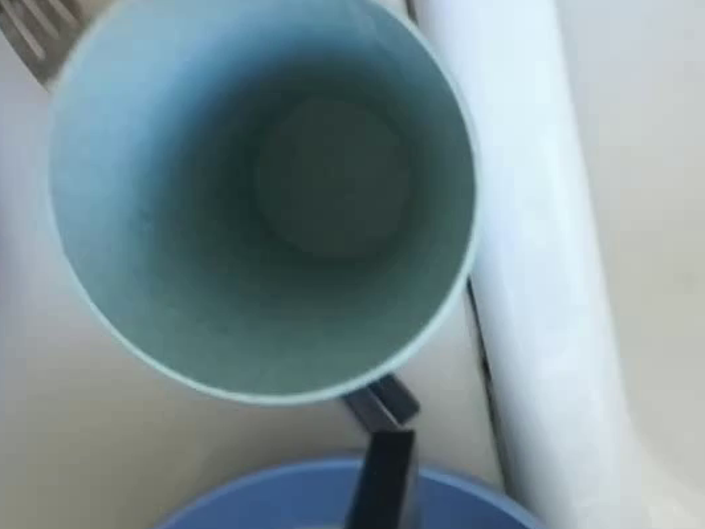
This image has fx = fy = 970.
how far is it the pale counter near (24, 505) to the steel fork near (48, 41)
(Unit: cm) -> About 15.5 cm.
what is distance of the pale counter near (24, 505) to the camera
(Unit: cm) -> The depth is 35.0 cm.
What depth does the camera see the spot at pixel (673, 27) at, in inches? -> Estimated at 19.2 in.
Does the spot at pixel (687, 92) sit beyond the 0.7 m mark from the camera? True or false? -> false
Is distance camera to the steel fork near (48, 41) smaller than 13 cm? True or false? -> false
